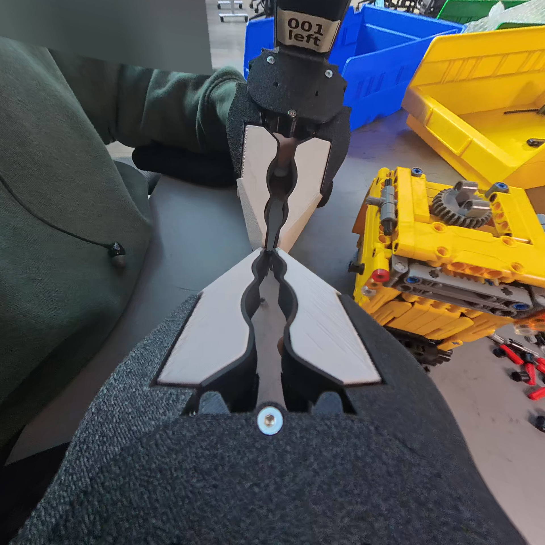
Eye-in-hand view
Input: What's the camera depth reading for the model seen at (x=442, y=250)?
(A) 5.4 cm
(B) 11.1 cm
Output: (B)
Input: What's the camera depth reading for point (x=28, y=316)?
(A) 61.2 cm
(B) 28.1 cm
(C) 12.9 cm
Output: (C)
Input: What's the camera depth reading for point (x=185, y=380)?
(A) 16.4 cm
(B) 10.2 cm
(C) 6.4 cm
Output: (C)
